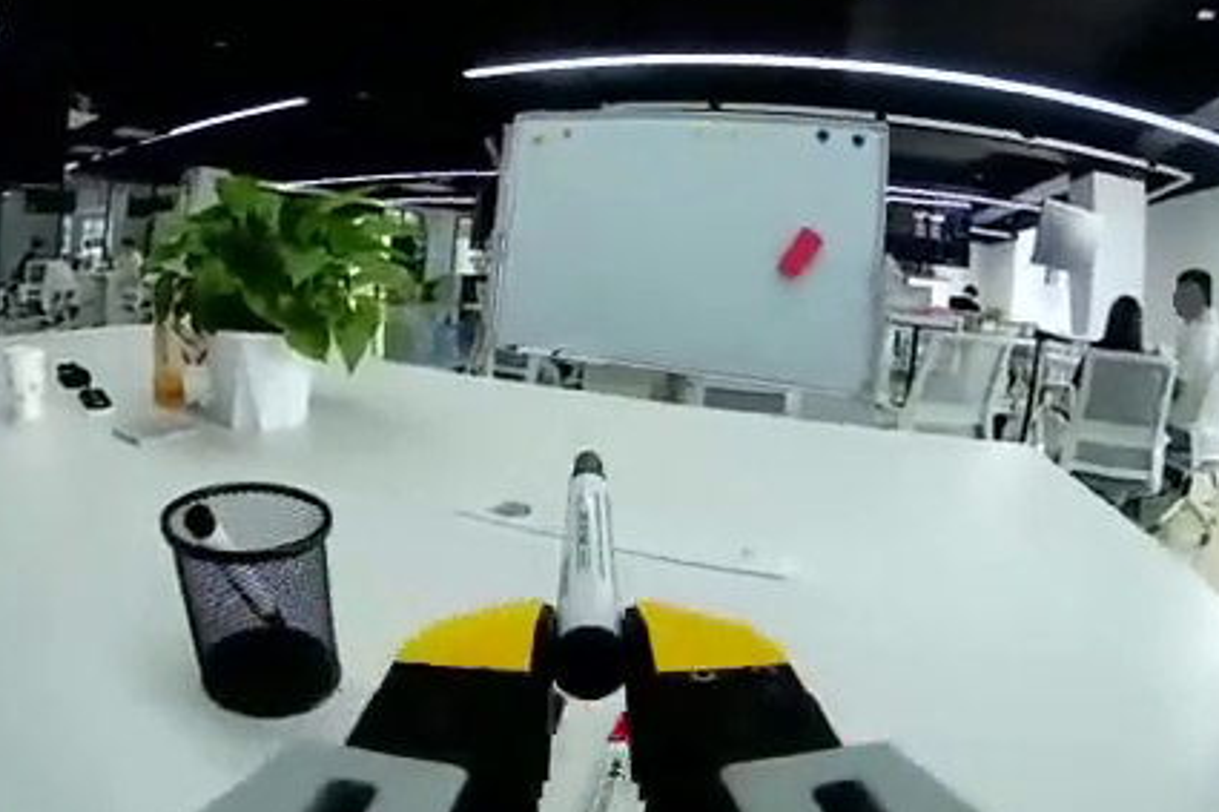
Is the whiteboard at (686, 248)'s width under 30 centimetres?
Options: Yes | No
No
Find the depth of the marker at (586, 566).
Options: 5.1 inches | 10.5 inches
5.1 inches
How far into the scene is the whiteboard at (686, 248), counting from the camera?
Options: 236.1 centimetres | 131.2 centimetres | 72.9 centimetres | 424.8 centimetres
131.2 centimetres
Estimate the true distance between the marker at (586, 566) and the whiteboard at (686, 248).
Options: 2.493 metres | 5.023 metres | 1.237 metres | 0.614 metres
1.237 metres
